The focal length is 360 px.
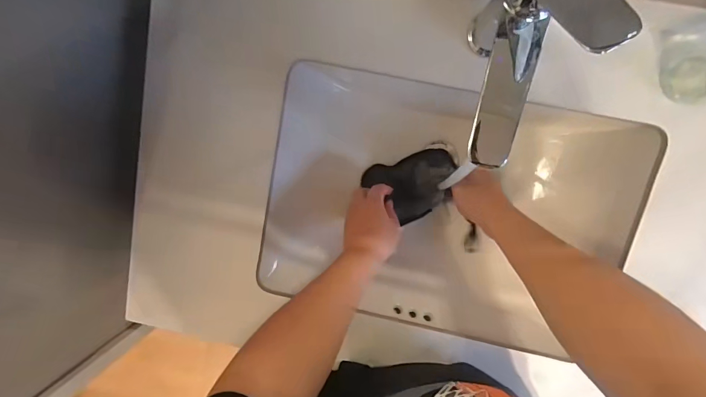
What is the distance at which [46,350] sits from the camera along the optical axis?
1.492 feet

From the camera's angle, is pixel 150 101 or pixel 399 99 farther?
pixel 399 99

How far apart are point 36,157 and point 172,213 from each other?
15.4cm

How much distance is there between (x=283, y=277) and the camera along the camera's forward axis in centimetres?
50.9

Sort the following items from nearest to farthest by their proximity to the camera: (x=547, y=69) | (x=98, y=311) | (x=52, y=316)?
(x=547, y=69)
(x=52, y=316)
(x=98, y=311)

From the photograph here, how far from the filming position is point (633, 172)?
16.92 inches

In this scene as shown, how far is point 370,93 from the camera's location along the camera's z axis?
0.552 m

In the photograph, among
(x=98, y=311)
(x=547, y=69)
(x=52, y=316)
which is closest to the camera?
(x=547, y=69)

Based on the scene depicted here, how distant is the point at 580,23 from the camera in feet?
0.745

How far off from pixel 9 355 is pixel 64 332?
0.235 ft

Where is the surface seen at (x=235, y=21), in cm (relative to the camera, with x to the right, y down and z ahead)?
(-13.7, -20.7, 41.9)

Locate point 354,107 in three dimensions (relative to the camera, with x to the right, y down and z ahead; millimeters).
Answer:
(2, -140, 549)

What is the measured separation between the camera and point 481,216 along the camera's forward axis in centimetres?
45.5

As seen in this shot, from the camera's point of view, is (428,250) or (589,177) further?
(428,250)

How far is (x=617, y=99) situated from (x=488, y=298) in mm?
295

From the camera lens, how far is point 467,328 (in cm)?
50.3

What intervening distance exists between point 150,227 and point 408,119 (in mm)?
408

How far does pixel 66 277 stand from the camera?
1.554ft

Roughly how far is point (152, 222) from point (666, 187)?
621mm

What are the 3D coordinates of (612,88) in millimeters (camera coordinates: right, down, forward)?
(287, -122, 397)

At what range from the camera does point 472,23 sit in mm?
383

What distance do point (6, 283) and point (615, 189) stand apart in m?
0.716

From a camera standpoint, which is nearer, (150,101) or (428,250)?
(150,101)
